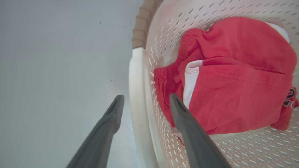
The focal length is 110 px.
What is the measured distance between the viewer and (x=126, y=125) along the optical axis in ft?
0.74

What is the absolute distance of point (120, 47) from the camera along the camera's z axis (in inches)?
8.86

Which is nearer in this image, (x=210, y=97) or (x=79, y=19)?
(x=210, y=97)

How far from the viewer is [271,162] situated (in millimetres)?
147

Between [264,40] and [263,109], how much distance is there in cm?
9.5

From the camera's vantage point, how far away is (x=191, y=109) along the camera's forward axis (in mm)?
165

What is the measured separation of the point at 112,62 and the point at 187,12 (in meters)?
0.16

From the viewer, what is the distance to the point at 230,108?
0.15 m

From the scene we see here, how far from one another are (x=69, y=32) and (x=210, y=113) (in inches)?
11.69

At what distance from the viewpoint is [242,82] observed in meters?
0.14

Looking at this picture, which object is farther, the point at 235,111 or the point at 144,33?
the point at 235,111

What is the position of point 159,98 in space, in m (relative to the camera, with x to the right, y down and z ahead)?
(0.017, 0.029, 0.184)

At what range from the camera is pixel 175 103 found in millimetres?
87

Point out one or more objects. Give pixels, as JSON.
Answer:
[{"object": "white loop handle", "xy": [136, 77]}]

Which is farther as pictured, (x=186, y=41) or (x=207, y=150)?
(x=186, y=41)

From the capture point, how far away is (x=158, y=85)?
0.18 m

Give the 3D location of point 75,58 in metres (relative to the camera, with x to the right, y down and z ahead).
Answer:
(-0.151, -0.045, 0.230)

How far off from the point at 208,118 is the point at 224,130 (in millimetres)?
35
